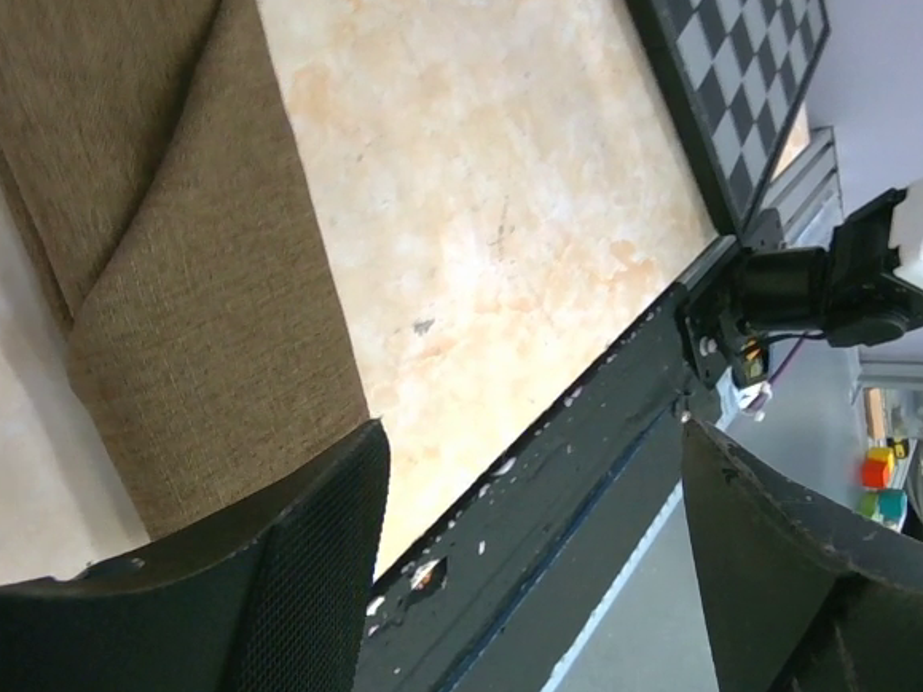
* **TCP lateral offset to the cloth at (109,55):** left by 11.0 centimeters
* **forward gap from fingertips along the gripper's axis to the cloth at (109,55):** 9.0 centimeters
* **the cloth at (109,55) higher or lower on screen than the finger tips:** higher
